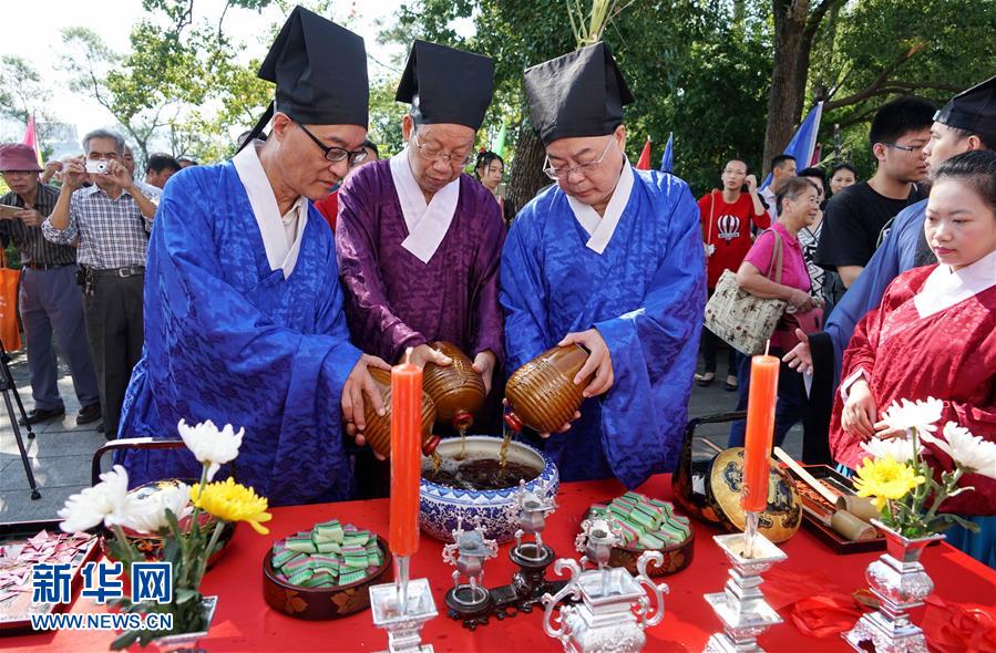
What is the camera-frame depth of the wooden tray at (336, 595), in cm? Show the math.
Opposite edges: (262, 589), (391, 573)
True size across the view ≈ 25.4 cm
Size in the image = sqrt((391 - 262)^2 + (589 - 573)^2) = 130 px
Focal length ≈ 670 px
Depth = focal length * true size / size in the image = 670 * 25.4 / 130 = 130.9 cm
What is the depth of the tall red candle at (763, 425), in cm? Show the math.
Opposite edges: (766, 355), (753, 513)
True size across the view ≈ 25.4 cm
Size in the image = sqrt((766 - 753)^2 + (513 - 355)^2) = 159 px
Depth = focal length * true size / size in the image = 670 * 25.4 / 159 = 107.0 cm
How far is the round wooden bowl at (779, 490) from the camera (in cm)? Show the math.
Opposite edges: (740, 447), (740, 531)
True size across the view ≈ 21.1 cm
Size in the image = 531 - 447 = 84 px
Depth = focal length * true size / size in the image = 670 * 21.1 / 84 = 168.3 cm
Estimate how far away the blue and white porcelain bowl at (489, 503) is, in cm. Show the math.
Opposite edges: (420, 489), (558, 489)
True size across the view ≈ 32.2 cm
Size in the image = 558 - 420 = 138 px
Depth = focal length * true size / size in the image = 670 * 32.2 / 138 = 156.3 cm
